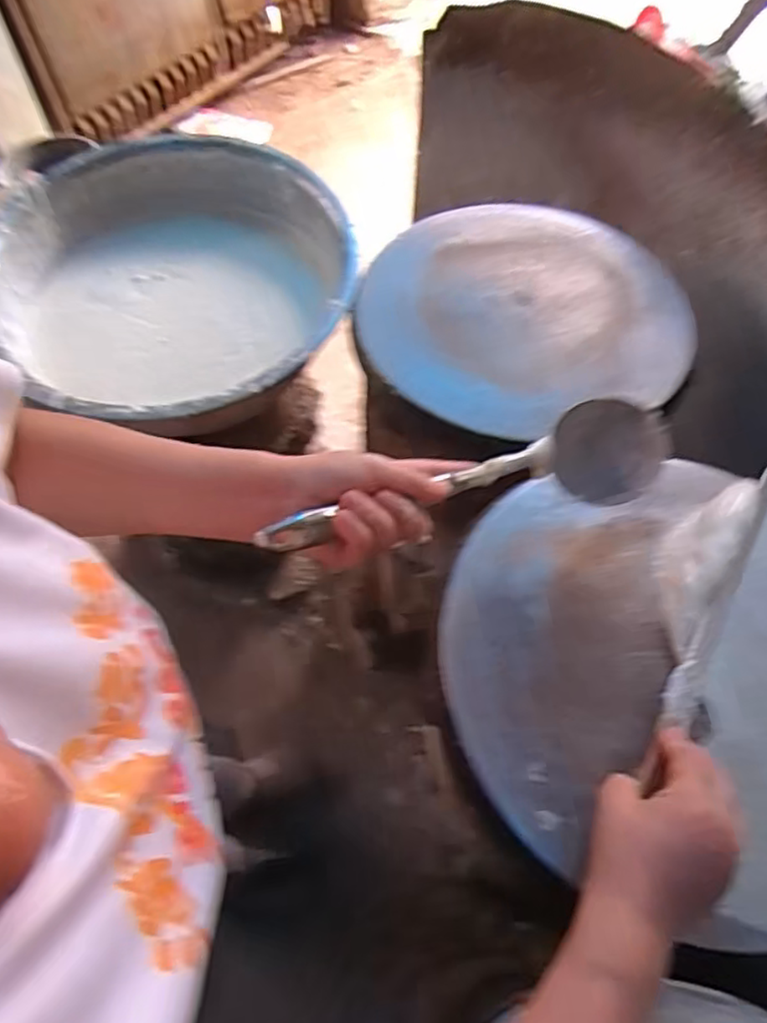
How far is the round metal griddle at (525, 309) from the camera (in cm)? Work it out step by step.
Edges: (353, 322), (695, 322)
Real size: about 40.0 cm
Apparent size = 695 - 353 = 342 px
Focal length: about 650 px
Depth = focal length * real size / apparent size = 650 * 40.0 / 342 = 76.0 cm
